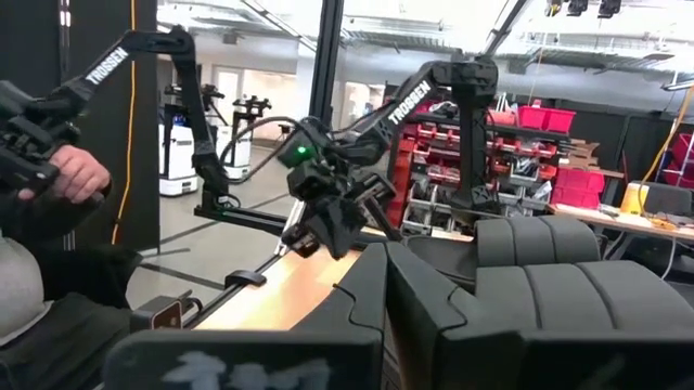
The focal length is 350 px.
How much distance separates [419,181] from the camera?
2298mm

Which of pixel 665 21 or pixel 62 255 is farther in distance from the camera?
pixel 665 21

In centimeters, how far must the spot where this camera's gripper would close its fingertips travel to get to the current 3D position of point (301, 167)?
40.0

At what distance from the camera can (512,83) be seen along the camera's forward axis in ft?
14.021

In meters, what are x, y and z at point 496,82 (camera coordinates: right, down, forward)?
(0.263, -0.203, 0.621)

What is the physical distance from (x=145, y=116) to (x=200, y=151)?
5.624ft

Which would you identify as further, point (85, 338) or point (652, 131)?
point (652, 131)

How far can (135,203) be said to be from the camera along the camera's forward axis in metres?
2.178

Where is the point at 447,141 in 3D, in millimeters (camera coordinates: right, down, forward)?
(633, -353, 2246)

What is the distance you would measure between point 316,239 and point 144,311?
0.248 metres

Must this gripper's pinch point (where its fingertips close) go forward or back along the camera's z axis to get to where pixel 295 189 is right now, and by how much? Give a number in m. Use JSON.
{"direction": "forward", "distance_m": 0.388}

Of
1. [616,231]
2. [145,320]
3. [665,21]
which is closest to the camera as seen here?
[145,320]

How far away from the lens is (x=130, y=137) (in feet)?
6.786

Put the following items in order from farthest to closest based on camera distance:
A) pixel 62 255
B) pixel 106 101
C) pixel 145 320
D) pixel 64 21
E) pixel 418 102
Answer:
1. pixel 106 101
2. pixel 64 21
3. pixel 62 255
4. pixel 418 102
5. pixel 145 320

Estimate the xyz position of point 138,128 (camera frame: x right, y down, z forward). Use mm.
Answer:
(-1270, -411, 2099)

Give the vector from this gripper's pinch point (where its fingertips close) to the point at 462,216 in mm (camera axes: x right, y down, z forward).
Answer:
(216, 21, 589)

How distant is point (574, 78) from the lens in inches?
162.11

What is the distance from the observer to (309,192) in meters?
0.505

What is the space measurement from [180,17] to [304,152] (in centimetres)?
521.1

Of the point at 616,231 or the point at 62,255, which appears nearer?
the point at 62,255

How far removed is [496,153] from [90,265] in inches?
77.92

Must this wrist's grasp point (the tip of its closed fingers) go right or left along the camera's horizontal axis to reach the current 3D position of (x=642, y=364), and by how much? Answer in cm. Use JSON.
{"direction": "right", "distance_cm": 1.9}

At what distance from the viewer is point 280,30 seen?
461.1cm

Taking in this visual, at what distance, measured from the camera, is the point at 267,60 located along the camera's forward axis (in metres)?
4.687

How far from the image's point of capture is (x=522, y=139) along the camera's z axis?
2.038m

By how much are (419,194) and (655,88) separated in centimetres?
362.7

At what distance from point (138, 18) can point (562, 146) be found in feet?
8.379
